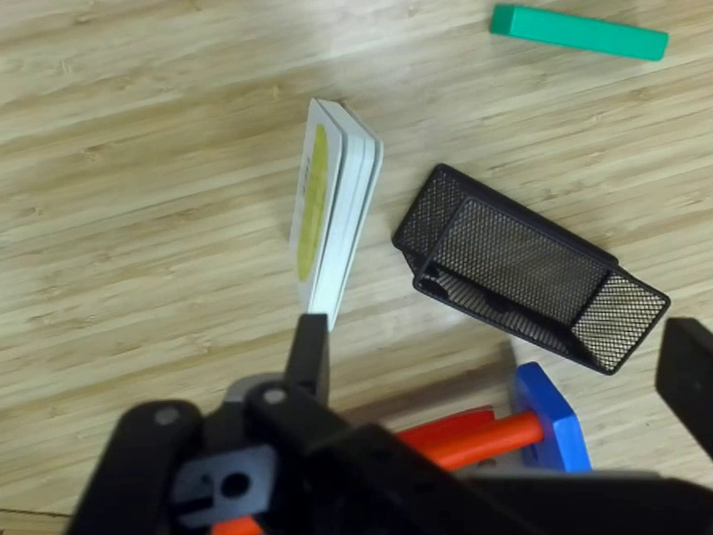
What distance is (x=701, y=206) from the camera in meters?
0.399

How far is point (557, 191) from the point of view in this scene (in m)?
0.380

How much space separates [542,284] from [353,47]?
192 millimetres

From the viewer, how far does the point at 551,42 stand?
0.314 m

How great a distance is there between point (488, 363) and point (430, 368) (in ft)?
0.137

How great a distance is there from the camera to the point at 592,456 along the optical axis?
1.547 ft

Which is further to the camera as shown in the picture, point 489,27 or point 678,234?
point 678,234

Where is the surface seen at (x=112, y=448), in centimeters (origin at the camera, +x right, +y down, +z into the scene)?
(-3.9, 2.9, 10.1)

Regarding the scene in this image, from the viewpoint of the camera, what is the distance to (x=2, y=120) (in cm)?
32.0

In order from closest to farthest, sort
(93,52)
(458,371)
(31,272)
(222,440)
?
(222,440), (93,52), (31,272), (458,371)

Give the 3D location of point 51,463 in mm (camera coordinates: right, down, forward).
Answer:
(-198, 128, 408)

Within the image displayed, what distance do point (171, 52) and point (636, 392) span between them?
39.3cm

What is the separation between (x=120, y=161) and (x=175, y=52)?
6.7cm

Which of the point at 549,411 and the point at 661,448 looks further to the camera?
the point at 661,448

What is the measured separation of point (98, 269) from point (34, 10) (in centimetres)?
13.8

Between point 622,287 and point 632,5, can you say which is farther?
point 622,287

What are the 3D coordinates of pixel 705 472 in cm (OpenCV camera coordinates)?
(29.3, 17.2, 50.1)

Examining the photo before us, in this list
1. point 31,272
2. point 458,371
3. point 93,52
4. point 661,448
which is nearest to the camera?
point 93,52

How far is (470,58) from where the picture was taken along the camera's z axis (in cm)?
34.0

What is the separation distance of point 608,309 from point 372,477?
1.178 ft

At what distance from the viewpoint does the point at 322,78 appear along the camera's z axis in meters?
0.333

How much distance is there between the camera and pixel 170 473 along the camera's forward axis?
0.314 feet

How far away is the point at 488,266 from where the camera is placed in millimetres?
390
